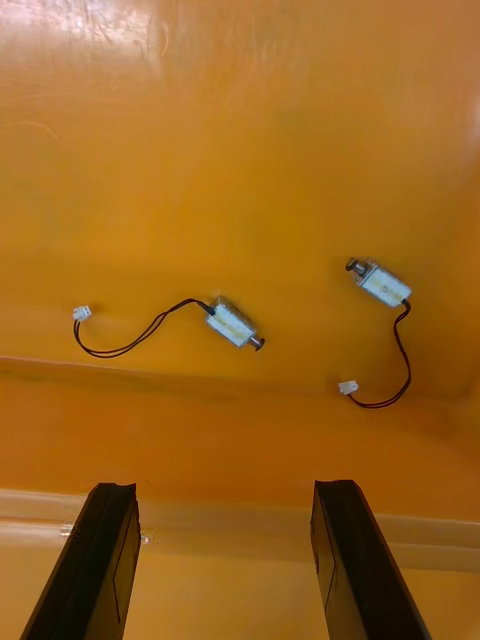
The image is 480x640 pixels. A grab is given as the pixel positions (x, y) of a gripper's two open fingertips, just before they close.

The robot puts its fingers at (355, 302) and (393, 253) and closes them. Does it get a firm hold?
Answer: Yes

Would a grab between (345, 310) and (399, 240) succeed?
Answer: Yes

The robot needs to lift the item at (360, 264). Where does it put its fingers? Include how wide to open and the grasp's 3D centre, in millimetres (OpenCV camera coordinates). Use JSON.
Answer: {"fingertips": [[348, 308], [400, 245]], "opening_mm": 34, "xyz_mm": [60, -14, 166]}

